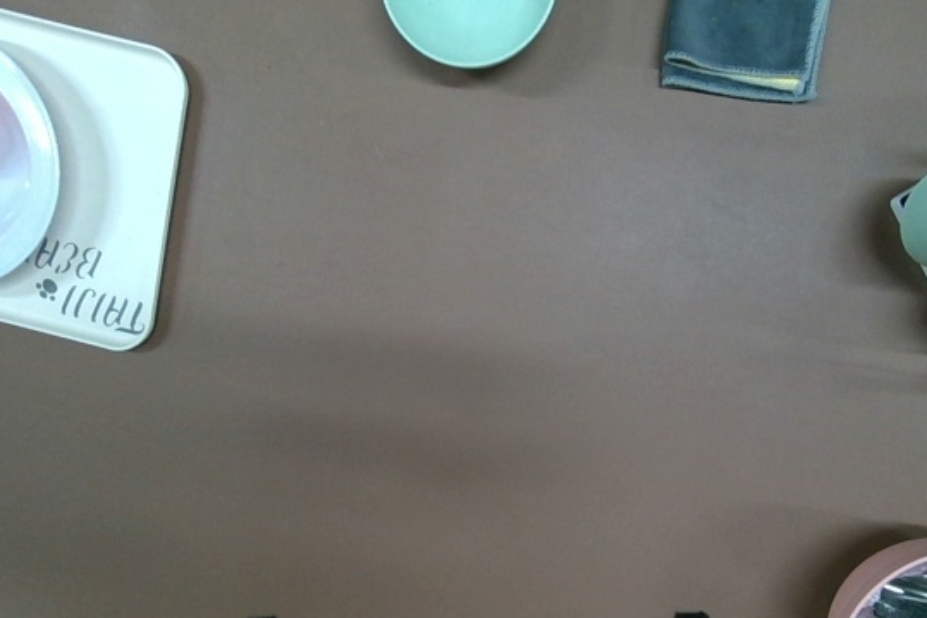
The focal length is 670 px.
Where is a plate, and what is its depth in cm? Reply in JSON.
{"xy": [12, 188], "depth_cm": 59.2}
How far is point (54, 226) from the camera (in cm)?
59.5
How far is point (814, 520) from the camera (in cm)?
58.7
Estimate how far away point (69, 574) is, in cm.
64.8
